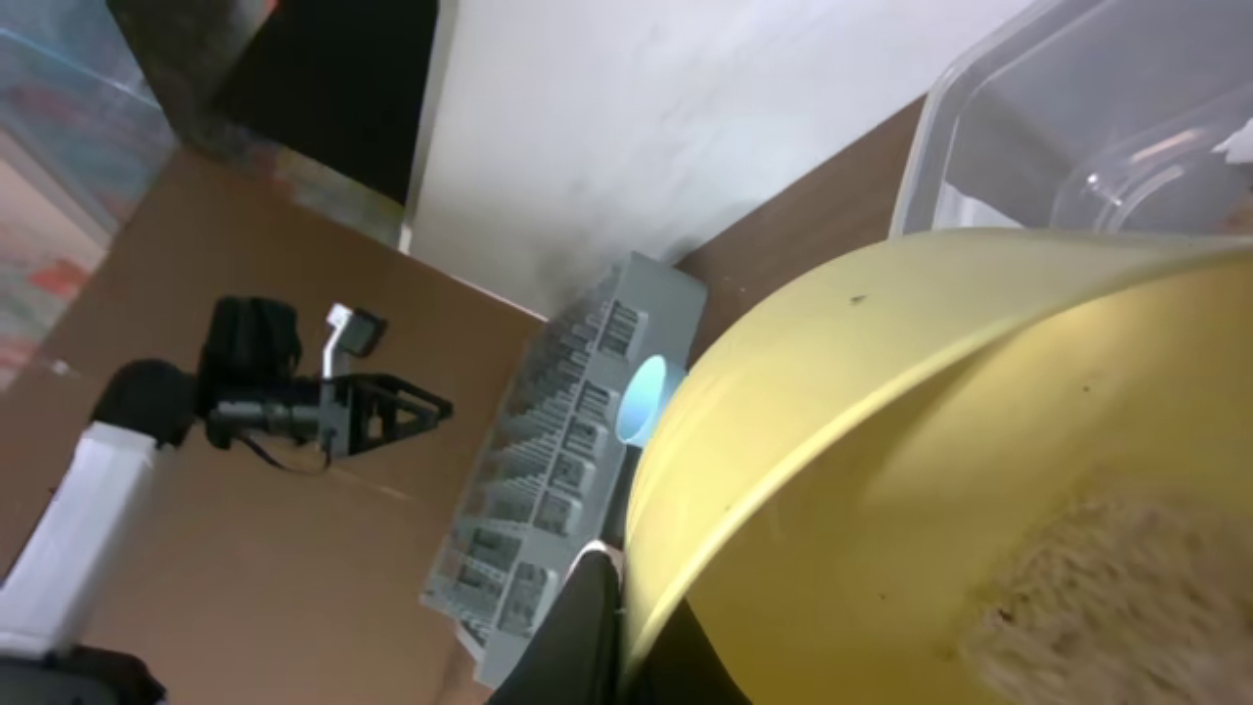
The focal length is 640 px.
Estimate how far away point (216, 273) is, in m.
1.075
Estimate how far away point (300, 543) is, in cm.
104.5
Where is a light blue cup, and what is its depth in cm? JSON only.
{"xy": [658, 375], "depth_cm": 52.9}
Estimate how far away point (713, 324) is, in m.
0.683
